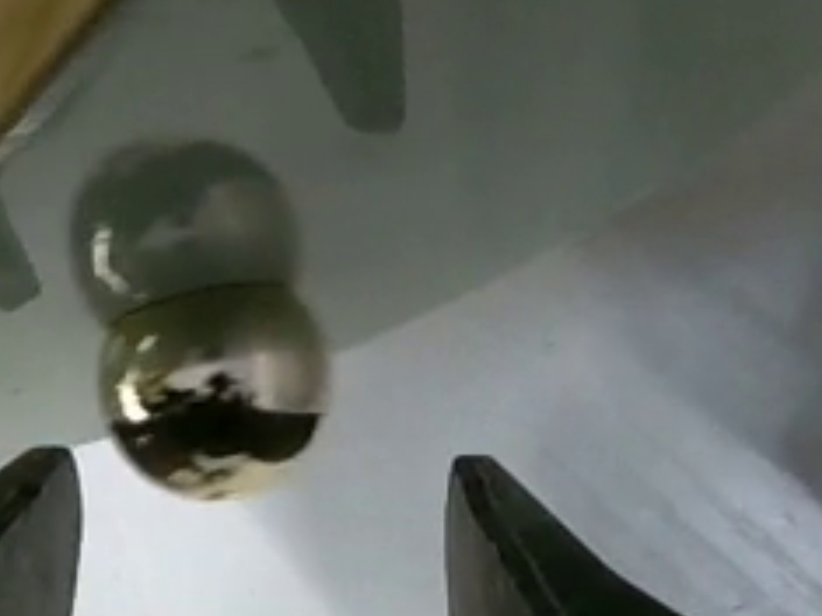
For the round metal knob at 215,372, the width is 2.1 centimeters.
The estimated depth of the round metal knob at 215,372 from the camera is 12.5 centimeters.
